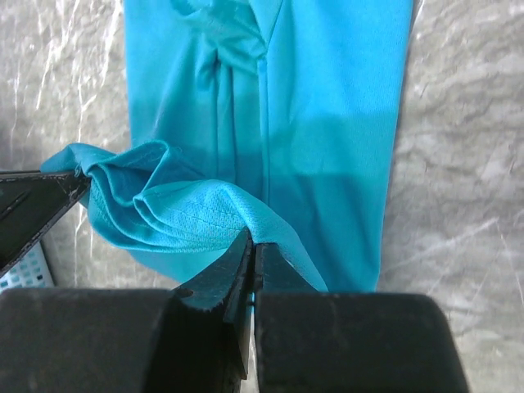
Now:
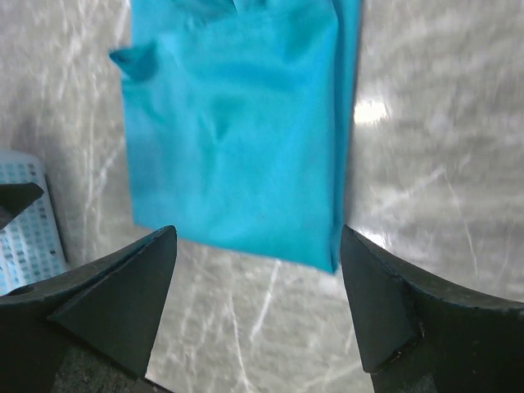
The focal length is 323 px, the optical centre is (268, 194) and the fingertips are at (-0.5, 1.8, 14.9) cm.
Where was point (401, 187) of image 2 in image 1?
[447, 234]
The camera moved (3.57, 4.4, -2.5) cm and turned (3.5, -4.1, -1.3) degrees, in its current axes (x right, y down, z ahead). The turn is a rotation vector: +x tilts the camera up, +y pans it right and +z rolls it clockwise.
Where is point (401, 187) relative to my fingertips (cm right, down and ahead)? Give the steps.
Match in image 1: (447, 234)
Lens distortion: small
Corrected for the turn = (447, 234) rotated by (-3.5, 4.1, 1.3) degrees = (479, 261)
Disparity in x = 479 - 401 = 78 px
Pixels from centre = 479 - 268 = 211 px
Depth = (focal length × move right - pixels from centre × move ahead) / disparity = (323 × 3.57 - 211 × (-2.5)) / 78 = (1153.11 - (-527.5)) / 78 = 1680.61 / 78 = 21.5 cm
Right of the camera = (x - centre x) × depth / focal length = (401 - 268) × 21.5 / 323 = 8.9 cm
Down from the camera = (y - centre y) × depth / focal length = (187 - 194) × 21.5 / 323 = -0.5 cm
From the fingertips = (right, down, depth) - fingertips = (8.9, -0.5, 21.5) - (-0.5, 1.8, 14.9) = (9.4, -2.3, 6.6) cm
If I closed now, would that point be between the fingertips? no
